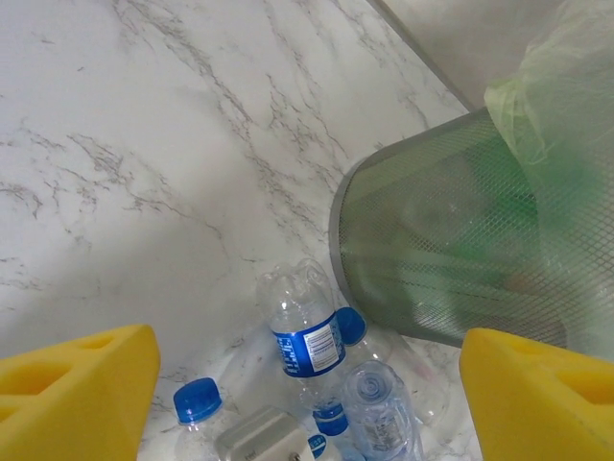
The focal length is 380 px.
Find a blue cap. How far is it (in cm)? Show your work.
Pixel: (197, 400)
Edges: (190, 382), (203, 419)
Size in pixels = sqrt((203 - 190)**2 + (419 - 382)**2) = 39 px
Real size ~ 2.6 cm
Depth = focal length * real size / size in pixels = 380 * 2.6 / 39 = 25.3 cm
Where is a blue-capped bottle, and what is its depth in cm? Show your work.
Pixel: (295, 300)
Edges: (286, 264), (322, 408)
Size in pixels = sqrt((322 - 286)**2 + (408 - 264)**2) = 148 px
Real size ~ 12.8 cm
Depth = focal length * real size / size in pixels = 380 * 12.8 / 148 = 32.9 cm
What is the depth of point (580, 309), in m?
0.203
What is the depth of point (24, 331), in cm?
23.6
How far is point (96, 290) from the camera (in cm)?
26.2
